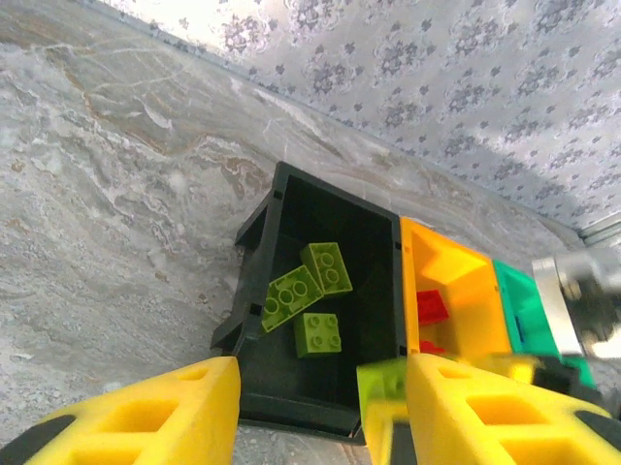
**Question:** Give me the range from the camera to the surface at (214, 341).
**Answer:** Its depth is about 10.6 inches.

**Question:** Need depth of the surface at (272, 16) from the camera.
**Answer:** 16.0 inches from the camera.

**Question:** Based on this photo, what's the distance between the surface at (58, 310) and the surface at (272, 16)?
**Answer:** I get 13.7 inches.

**Question:** Find the distance between the surface at (58, 310) and the camera.
**Answer:** About 9.5 inches from the camera.

**Question:** checking depth order, the surface at (34, 343) or the surface at (521, 88) nearer the camera?
**Answer:** The surface at (34, 343), by the look of it.

